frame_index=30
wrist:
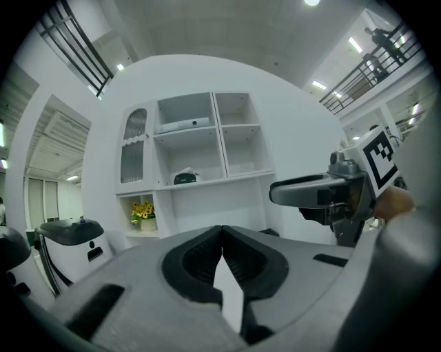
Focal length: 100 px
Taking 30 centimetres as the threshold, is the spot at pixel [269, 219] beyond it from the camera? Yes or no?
Yes
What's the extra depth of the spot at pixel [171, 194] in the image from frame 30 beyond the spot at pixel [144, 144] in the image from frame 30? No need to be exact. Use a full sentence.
From the viewpoint, the spot at pixel [171, 194] in the image from frame 30 is farther than the spot at pixel [144, 144] in the image from frame 30 by approximately 20 centimetres.
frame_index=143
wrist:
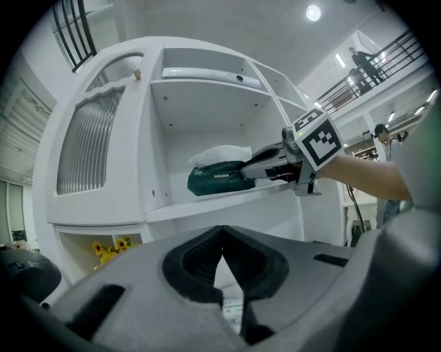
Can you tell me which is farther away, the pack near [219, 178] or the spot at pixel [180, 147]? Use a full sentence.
In this photo, of the pack near [219, 178] and the spot at pixel [180, 147], the more distant one is the spot at pixel [180, 147].
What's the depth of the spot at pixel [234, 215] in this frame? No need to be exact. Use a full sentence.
The spot at pixel [234, 215] sits 42 centimetres from the camera.
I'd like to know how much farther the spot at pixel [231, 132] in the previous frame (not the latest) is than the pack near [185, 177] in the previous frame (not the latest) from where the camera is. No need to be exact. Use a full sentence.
The depth of the spot at pixel [231, 132] in the previous frame (not the latest) exceeds that of the pack near [185, 177] in the previous frame (not the latest) by 10 centimetres.
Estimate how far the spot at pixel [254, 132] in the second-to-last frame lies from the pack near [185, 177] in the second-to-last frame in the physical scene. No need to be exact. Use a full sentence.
The pack near [185, 177] in the second-to-last frame and the spot at pixel [254, 132] in the second-to-last frame are 56 centimetres apart.
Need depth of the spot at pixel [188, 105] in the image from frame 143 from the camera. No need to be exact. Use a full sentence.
Looking through the camera, the spot at pixel [188, 105] in the image from frame 143 is about 29 centimetres away.
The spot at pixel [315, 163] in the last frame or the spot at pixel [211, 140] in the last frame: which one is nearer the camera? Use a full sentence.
Looking at the spot at pixel [315, 163] in the last frame and the spot at pixel [211, 140] in the last frame, the camera sits closer to the spot at pixel [315, 163] in the last frame.
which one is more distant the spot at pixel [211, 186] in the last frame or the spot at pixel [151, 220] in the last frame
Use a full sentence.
Of the spot at pixel [211, 186] in the last frame and the spot at pixel [151, 220] in the last frame, the camera is farther from the spot at pixel [211, 186] in the last frame.
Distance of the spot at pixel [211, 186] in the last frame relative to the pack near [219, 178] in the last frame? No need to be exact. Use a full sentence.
The vector from the pack near [219, 178] in the last frame to the spot at pixel [211, 186] in the last frame has a length of 3 centimetres.
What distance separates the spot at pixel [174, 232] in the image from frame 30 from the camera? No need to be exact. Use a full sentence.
The camera is separated from the spot at pixel [174, 232] in the image from frame 30 by 65 centimetres.
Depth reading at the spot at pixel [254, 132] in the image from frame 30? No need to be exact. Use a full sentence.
In camera coordinates, the spot at pixel [254, 132] in the image from frame 30 has a depth of 70 centimetres.
